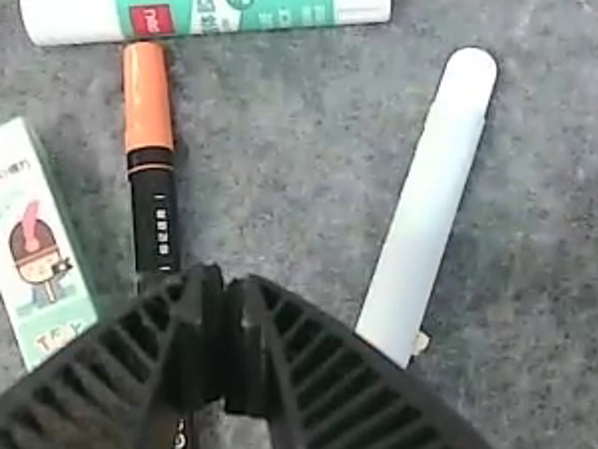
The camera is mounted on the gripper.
**Given 8 centimeters, is point column 397, row 92 nearer the camera than that?**
No

**What margin of depth does point column 28, row 328 have over point column 290, row 316?**
Roughly 5.6 centimeters

**Please report the distance between the lens and the white pen located at column 421, row 198.**
Roughly 18.7 centimeters

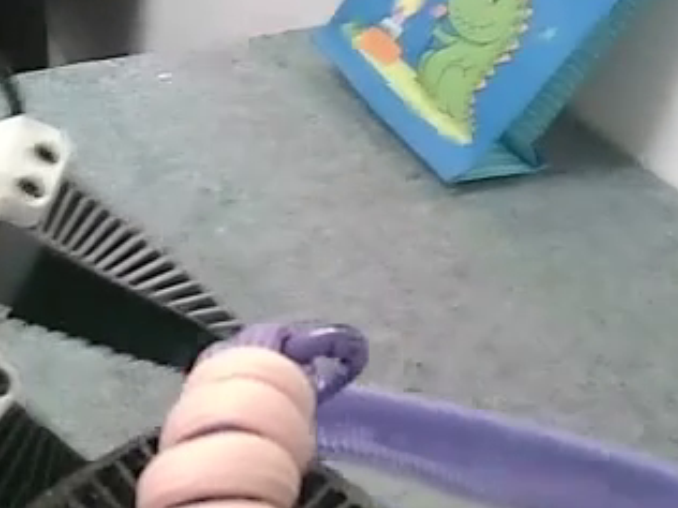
**Given 80 centimeters, is point column 54, row 16 nearer the camera than that?**
No

**Please report the distance between the lens and point column 262, row 48.**
Roughly 72.6 centimeters

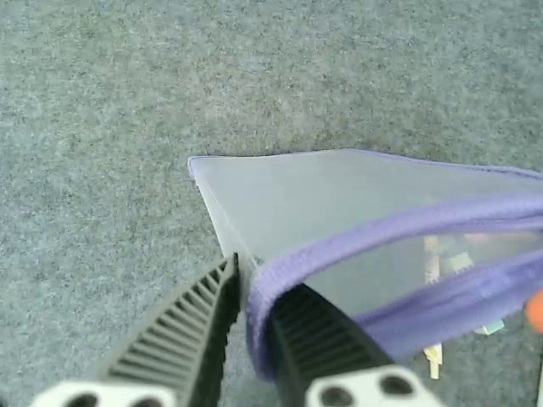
**Given 20 centimeters, is point column 394, row 370 nearer the camera than that?**
Yes

**Please report the distance between the lens and point column 119, row 201.**
Roughly 27.3 centimeters

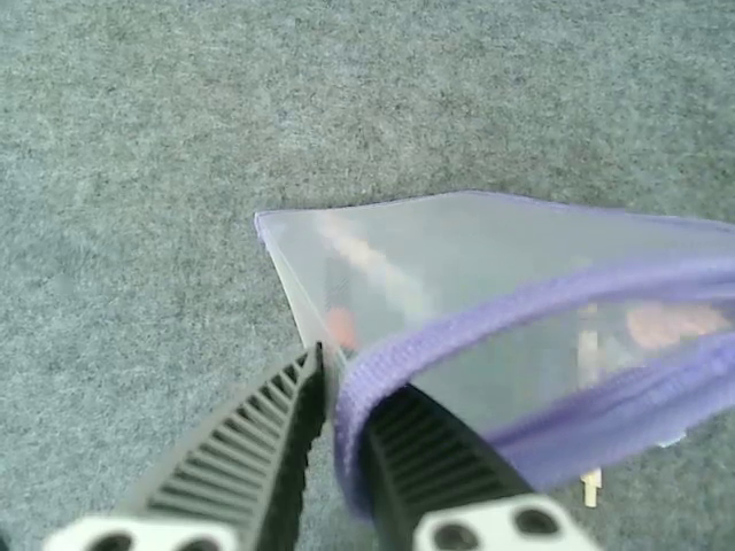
**Given 10 centimeters, is point column 110, row 208 nearer the camera than that?**
No

**Please report the distance between the lens and point column 214, row 171.**
Roughly 28.2 centimeters

